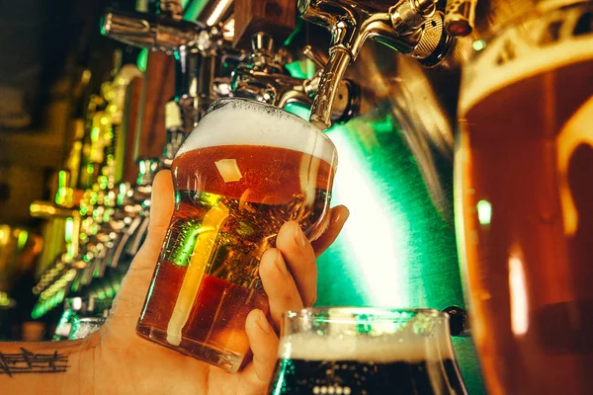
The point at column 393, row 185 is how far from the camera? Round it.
Approx. 62 cm.
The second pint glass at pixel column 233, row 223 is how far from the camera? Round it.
Approx. 48 cm.
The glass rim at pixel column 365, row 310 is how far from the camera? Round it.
Approx. 37 cm.
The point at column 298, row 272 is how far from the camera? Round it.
Approx. 51 cm.
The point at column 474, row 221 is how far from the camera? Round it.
Approx. 39 cm.
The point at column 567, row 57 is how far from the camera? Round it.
Approx. 37 cm.
